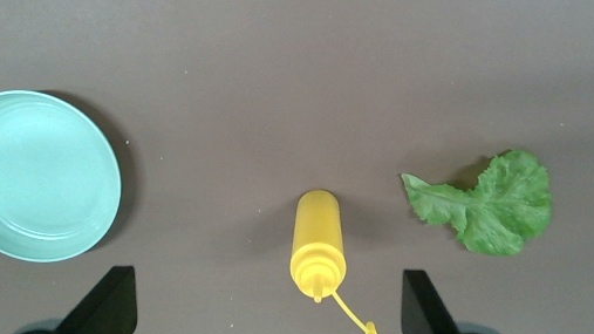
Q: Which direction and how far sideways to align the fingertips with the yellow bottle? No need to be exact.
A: Right by 1 inch
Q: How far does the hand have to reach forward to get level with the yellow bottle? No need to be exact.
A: ~8 inches
